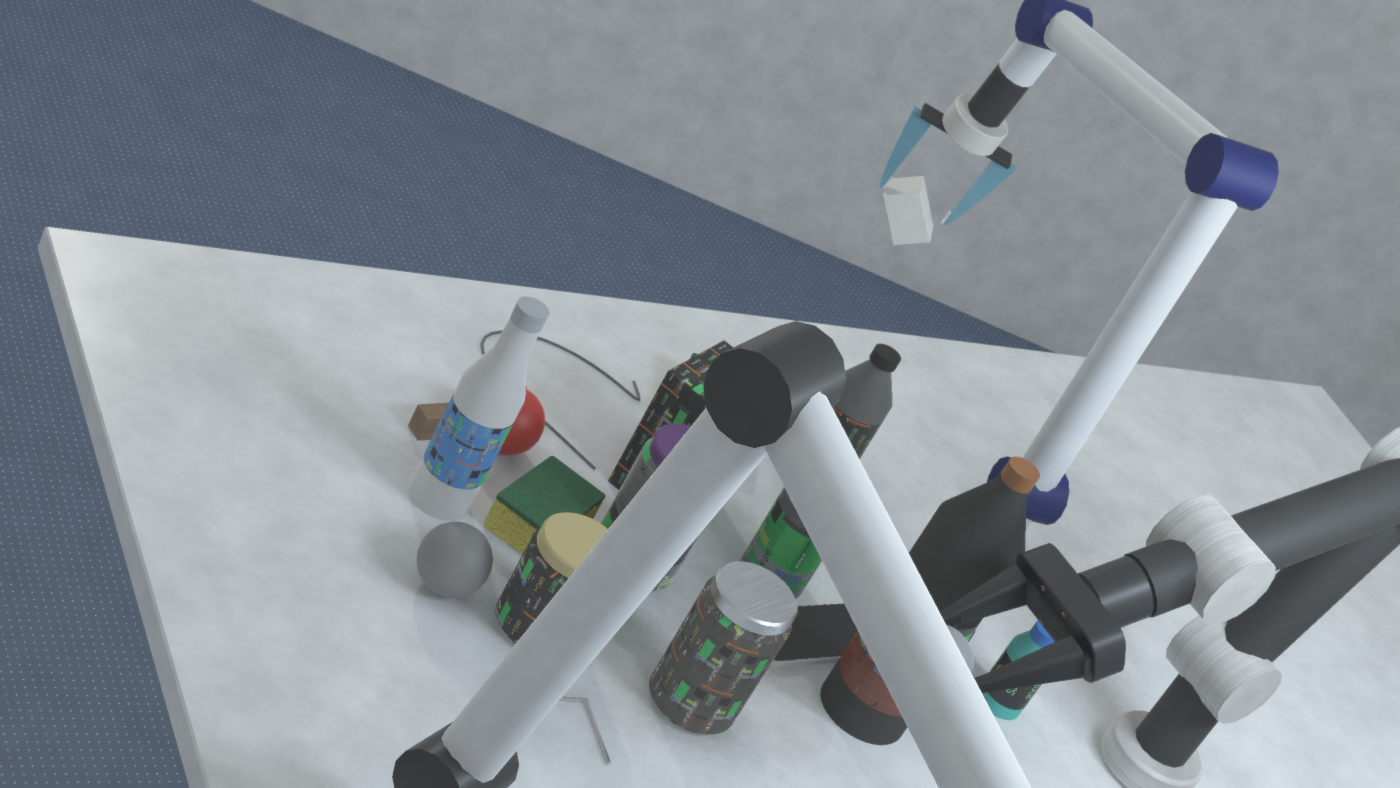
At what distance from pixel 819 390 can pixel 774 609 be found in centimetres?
55.7

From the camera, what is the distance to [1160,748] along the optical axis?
2233 mm

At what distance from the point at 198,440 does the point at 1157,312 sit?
864mm

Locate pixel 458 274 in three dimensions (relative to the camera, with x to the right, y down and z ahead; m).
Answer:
(-0.437, -0.216, 4.168)

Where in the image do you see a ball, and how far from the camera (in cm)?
(454,559), 198.6 cm

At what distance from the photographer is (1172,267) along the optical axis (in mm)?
2044

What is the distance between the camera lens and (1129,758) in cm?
223.3

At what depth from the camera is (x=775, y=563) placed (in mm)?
2216

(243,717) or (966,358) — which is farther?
(966,358)

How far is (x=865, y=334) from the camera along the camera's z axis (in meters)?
2.72

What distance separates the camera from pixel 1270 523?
1.98 metres

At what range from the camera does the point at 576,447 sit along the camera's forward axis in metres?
2.29

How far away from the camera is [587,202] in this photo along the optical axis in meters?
4.57

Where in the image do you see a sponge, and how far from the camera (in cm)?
(540,501), 212.5 cm

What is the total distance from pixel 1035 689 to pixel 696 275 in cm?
238.8

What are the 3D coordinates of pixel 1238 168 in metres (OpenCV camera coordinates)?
(0.464, -0.194, 1.985)

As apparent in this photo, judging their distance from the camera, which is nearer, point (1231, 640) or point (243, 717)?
point (243, 717)

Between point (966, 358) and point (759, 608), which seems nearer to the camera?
point (759, 608)

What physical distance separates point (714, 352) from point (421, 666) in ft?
1.57
